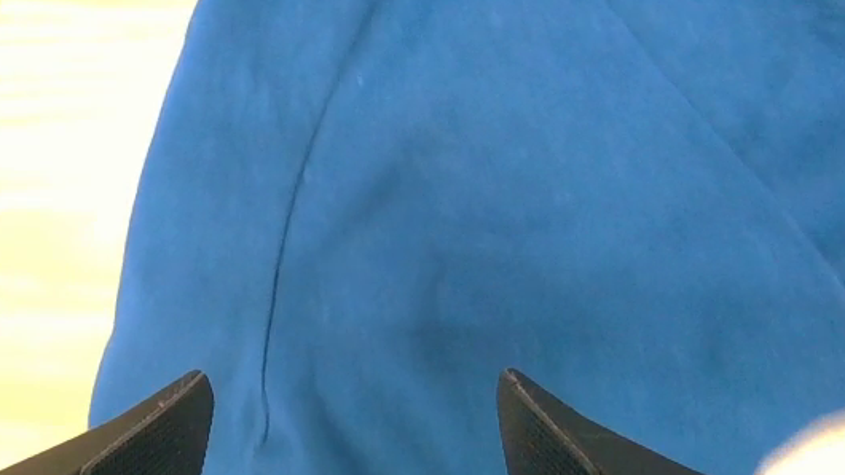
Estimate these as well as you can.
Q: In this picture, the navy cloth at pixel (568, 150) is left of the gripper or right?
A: For the navy cloth at pixel (568, 150), it's right.
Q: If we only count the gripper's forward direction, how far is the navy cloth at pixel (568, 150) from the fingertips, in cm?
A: About 8.3 cm, forward only.
